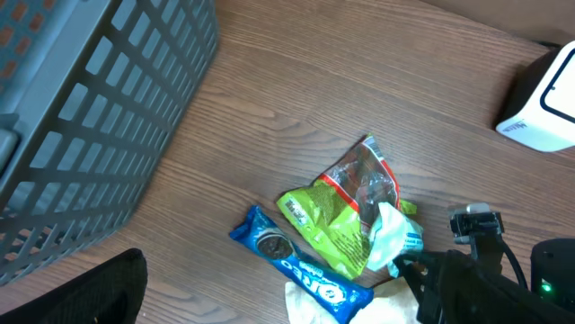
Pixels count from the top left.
Q: How long would a straight line from the spot at <160, 222> to the spot at <282, 186> be? Answer in centimetres. Answer in JSON.
A: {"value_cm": 18.2}
Q: Say the depth of the spot at <170, 19>. Answer in centimetres. Answer in JSON.
A: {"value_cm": 26.0}
Q: What depth does the camera see the spot at <160, 222> at? Answer in centimetres. Answer in JSON.
A: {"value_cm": 41.5}
